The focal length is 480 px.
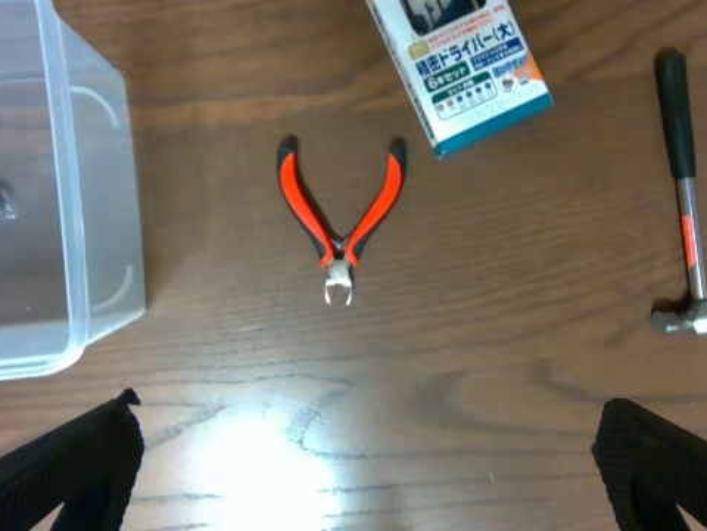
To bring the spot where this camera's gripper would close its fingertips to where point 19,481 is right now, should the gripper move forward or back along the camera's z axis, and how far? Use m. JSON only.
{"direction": "back", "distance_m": 0.028}

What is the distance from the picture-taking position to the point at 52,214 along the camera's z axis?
314 mm

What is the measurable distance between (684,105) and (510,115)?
11.9 centimetres

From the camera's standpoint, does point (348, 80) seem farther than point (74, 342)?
Yes

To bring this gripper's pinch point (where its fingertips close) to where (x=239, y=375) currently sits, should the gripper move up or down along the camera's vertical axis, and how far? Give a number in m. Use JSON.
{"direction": "down", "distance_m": 0.039}

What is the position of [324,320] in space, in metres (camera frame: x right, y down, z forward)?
(-0.019, 0.037, 0.318)

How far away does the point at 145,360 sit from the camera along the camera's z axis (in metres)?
0.320

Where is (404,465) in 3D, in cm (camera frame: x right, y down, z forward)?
(3.5, 13.5, 32.1)

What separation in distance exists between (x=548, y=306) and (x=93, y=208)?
0.275 m

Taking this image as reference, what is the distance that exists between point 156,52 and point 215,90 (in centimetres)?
4.6

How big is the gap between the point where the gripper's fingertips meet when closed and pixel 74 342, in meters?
0.173

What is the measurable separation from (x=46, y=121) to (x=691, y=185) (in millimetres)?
422

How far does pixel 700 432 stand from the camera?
1.045 ft

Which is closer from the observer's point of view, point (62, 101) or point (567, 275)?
point (62, 101)

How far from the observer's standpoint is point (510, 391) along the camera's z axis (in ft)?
1.045

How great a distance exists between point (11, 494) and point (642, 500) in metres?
0.097

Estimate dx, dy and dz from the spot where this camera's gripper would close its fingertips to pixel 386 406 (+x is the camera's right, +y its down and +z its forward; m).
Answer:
(0.021, 0.060, 0.225)

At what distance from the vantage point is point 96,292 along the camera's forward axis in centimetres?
23.4

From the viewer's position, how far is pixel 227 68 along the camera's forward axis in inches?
12.26

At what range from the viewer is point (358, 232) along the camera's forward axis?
1.009ft

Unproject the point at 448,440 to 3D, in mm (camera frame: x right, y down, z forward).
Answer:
(64, 117, 320)

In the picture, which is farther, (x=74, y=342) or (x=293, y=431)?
(x=293, y=431)

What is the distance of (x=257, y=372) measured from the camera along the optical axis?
319mm

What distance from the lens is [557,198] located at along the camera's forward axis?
0.313 meters

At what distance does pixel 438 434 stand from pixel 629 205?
199mm
